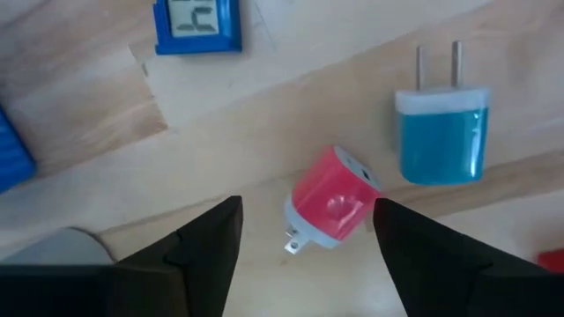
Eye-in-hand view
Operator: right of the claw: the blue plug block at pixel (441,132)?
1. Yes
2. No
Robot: 1
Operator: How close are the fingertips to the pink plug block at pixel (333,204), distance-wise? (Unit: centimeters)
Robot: 1.3 cm
